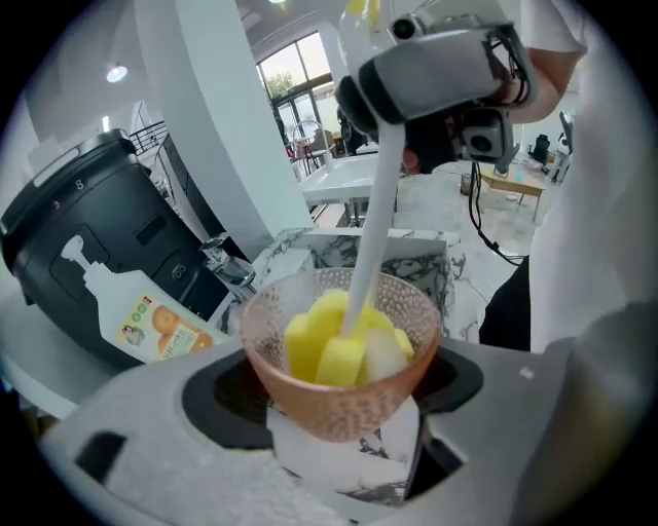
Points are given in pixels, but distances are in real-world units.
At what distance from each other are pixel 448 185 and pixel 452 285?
9.319 ft

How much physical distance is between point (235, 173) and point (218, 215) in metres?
0.241

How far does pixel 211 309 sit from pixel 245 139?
0.580 metres

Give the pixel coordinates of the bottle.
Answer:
(153, 324)

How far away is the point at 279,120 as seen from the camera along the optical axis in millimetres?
1124

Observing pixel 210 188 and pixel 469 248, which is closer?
pixel 210 188

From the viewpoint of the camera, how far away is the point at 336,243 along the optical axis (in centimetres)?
38.7

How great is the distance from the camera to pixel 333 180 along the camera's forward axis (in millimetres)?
831

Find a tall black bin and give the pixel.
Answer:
(92, 248)

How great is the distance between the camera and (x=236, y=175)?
0.302 metres

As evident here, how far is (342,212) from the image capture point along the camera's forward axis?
5.090ft

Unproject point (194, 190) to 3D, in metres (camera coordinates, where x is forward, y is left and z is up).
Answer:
(0.583, 0.687, 0.349)

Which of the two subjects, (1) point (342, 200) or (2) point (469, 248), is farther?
(2) point (469, 248)

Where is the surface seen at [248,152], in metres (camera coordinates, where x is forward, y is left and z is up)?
(0.310, 0.208, 0.267)

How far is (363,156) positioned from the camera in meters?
1.078

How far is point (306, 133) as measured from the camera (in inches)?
143.63

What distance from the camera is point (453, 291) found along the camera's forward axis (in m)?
0.197

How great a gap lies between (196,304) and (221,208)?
0.350m

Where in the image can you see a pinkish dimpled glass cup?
(308, 403)

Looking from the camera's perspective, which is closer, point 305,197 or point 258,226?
point 258,226
